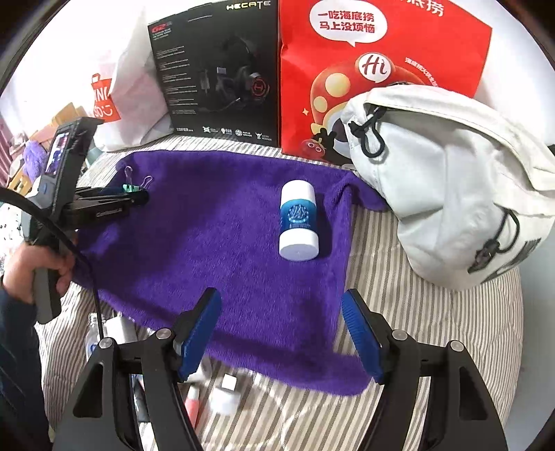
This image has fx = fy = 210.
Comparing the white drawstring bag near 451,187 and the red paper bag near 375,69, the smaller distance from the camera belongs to the white drawstring bag.
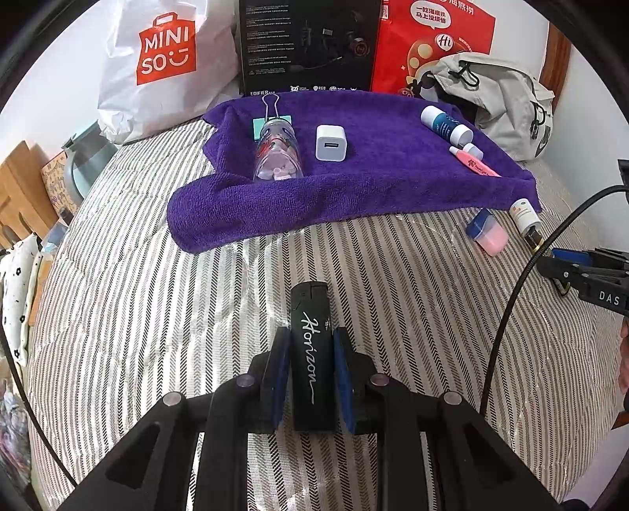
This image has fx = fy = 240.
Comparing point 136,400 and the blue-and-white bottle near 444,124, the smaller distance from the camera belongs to point 136,400.
